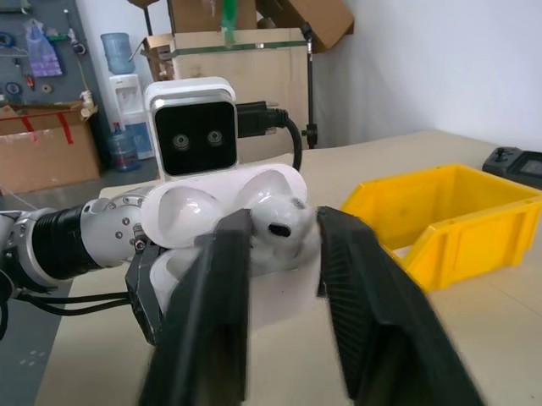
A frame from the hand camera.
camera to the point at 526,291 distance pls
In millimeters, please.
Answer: 329
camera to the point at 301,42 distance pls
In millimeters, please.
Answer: 1089
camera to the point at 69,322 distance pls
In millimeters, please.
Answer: 323
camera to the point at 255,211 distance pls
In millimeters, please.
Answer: 96
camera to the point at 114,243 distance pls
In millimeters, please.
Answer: 249
